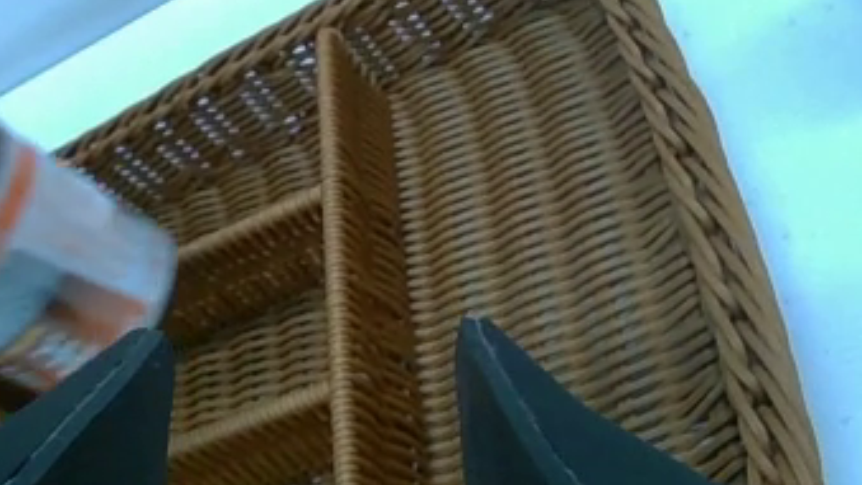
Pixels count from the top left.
Question: Is it a move to the right to line the TCP up with the wicker tray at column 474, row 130?
Answer: Yes

Question: How far in front of the end effector tip, along its axis, is the wicker tray?
Answer: 21.5 centimeters

